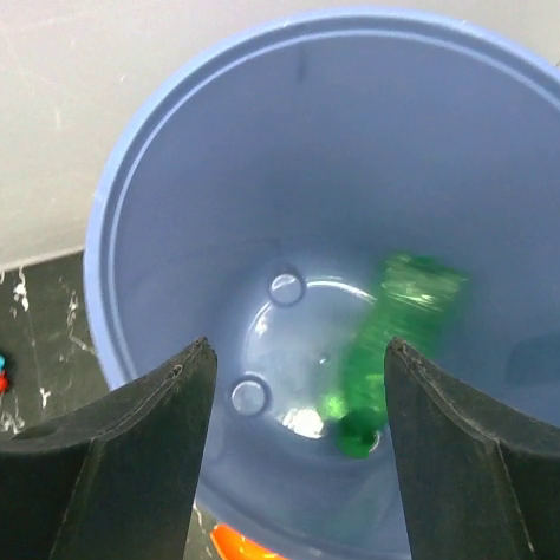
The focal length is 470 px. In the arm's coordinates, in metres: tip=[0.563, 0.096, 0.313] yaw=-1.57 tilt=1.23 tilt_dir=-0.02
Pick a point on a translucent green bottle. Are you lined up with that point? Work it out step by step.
Translucent green bottle: pixel (407, 305)
Where the gripper would land, going straight down: (282, 424)
Gap right in the image: about 0.093 m
Gap up in the image: about 0.082 m
Image right, in the arm's axes = (cos(yaw), sin(yaw)) = (cos(-1.57), sin(-1.57)) = (0.001, -1.000)
Image up, in the arm's axes = (-sin(yaw), cos(yaw)) = (1.000, 0.001)
Move = gap right * image right + gap up * image up = 0.093 * (0.001, -1.000) + 0.082 * (1.000, 0.001) = (0.082, -0.093) m
Target = tip + move = (0.563, 0.096) + (0.082, -0.093) = (0.645, 0.003) m
Length of the move = sqrt(0.082^2 + (-0.093)^2) = 0.124 m
Lined up (within 0.02 m)? 0.124 >= 0.02, so no
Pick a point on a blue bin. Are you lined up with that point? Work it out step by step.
Blue bin: pixel (138, 165)
Where the gripper would land, going straight down: (282, 424)
Gap right in the image: about -0.068 m
Gap up in the image: about 0.083 m
Image right, in the arm's axes = (cos(yaw), sin(yaw)) = (cos(-1.57), sin(-1.57)) = (0.001, -1.000)
Image up, in the arm's axes = (-sin(yaw), cos(yaw)) = (1.000, 0.001)
Move = gap right * image right + gap up * image up = -0.068 * (0.001, -1.000) + 0.083 * (1.000, 0.001) = (0.083, 0.068) m
Target = tip + move = (0.563, 0.096) + (0.083, 0.068) = (0.646, 0.164) m
Length of the move = sqrt(0.083^2 + 0.068^2) = 0.107 m
Lined up (within 0.02 m)? 0.107 >= 0.02, so no
